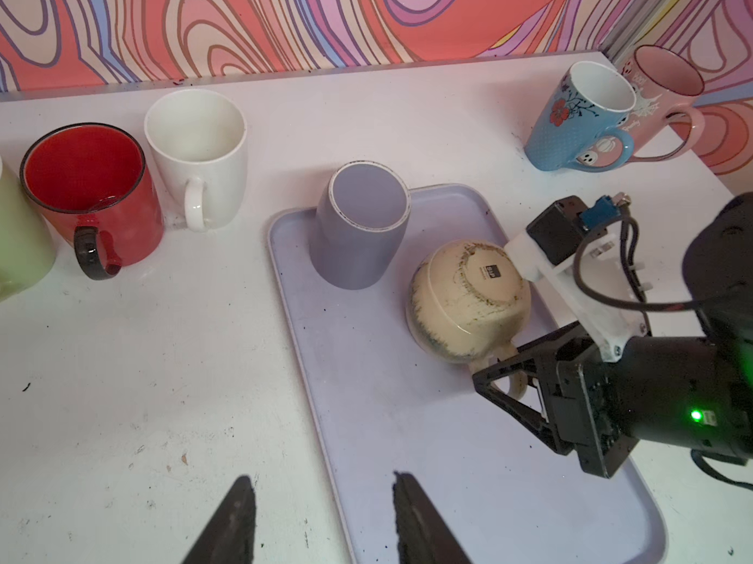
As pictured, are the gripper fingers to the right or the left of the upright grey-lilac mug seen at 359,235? left
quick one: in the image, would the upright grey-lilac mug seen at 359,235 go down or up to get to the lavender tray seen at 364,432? down
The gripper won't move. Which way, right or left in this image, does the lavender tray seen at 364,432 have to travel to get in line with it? left
